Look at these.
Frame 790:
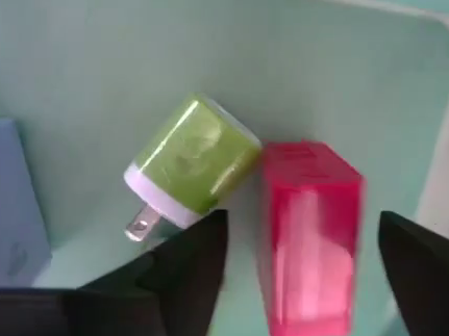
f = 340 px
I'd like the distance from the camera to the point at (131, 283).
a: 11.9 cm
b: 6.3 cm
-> b: 6.3 cm
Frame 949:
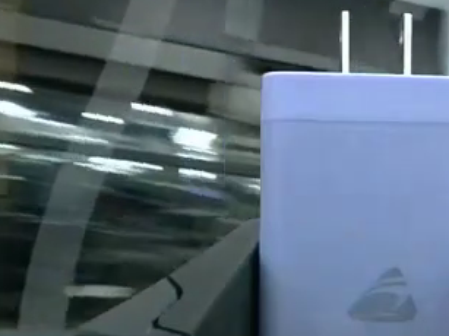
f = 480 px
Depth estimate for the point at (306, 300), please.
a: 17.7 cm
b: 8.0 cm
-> b: 8.0 cm
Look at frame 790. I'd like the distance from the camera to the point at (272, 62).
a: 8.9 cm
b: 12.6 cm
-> b: 12.6 cm
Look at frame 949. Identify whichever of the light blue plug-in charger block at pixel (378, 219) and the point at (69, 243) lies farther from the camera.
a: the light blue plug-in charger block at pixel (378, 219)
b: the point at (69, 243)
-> b: the point at (69, 243)
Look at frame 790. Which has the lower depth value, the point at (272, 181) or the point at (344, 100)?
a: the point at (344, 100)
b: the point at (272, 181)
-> b: the point at (272, 181)
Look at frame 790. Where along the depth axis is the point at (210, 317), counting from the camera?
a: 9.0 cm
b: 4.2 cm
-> a: 9.0 cm
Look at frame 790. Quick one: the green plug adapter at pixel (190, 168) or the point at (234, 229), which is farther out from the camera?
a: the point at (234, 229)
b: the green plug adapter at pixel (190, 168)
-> a: the point at (234, 229)
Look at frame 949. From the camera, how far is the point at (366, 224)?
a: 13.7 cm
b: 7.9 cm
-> b: 7.9 cm
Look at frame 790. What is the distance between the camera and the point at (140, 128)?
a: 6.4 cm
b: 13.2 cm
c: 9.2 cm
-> b: 13.2 cm
